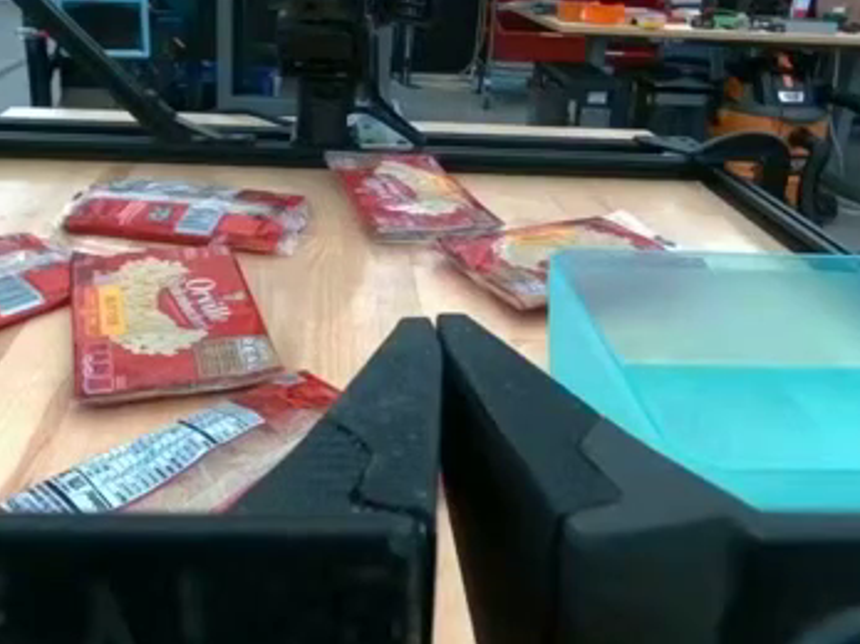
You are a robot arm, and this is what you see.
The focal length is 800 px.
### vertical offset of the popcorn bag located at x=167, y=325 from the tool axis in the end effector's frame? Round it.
The gripper should go 0.16 meters down.

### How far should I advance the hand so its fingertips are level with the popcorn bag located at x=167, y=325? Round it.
0.29 meters from the fingertips.

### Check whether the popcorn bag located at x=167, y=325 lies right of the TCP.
No.

